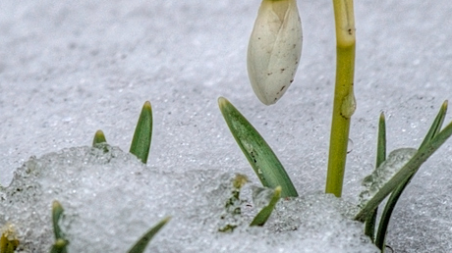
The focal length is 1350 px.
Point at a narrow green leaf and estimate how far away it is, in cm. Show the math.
Pixel: (402, 185)
Edges: (376, 246), (447, 101)
Size in pixels = sqrt((447 - 376)^2 + (246 - 101)^2) = 161 px
Real size: about 3.0 cm
Depth = focal length * real size / size in pixels = 1350 * 3.0 / 161 = 25.2 cm
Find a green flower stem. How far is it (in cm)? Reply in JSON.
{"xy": [340, 27], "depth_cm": 23.8}
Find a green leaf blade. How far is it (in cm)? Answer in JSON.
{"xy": [409, 169], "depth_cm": 23.6}
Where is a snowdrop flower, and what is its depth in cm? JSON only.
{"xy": [274, 34], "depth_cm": 23.7}
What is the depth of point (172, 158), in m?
0.30
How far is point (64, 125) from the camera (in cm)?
32.2
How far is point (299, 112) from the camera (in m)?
0.32
